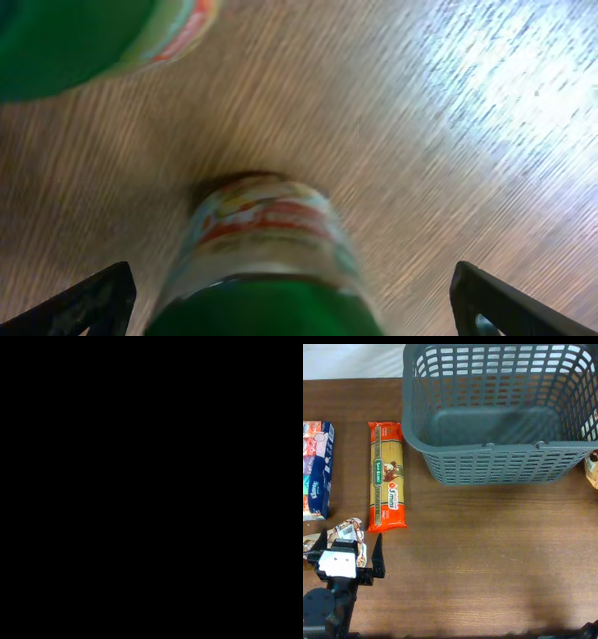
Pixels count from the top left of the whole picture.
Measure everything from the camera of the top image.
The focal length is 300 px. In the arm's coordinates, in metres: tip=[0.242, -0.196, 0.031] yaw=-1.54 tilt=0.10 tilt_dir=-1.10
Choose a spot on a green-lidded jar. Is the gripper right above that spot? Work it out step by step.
Green-lidded jar: at (266, 234)
Going straight down, the gripper lands at: (288, 210)
Offset right in the picture ≈ -0.007 m
Offset up in the picture ≈ 0.019 m, after correcting for the viewing angle (in raw pixels, the point is below the landing spot)
Picture right, in the arm's axes = (cos(yaw), sin(yaw)) = (cos(-1.54), sin(-1.54)) = (0.031, -1.000)
Picture up, in the arm's axes = (-sin(yaw), cos(yaw)) = (1.000, 0.031)
Move = offset right * picture right + offset up * picture up = -0.007 * (0.031, -1.000) + 0.019 * (1.000, 0.031) = (0.019, 0.008) m
Goal = tip + move = (0.242, -0.196) + (0.019, 0.008) = (0.261, -0.188) m
Distance to move = sqrt(0.019^2 + 0.008^2) = 0.021 m
Lined up (within 0.02 m)? 0.021 >= 0.02, so no
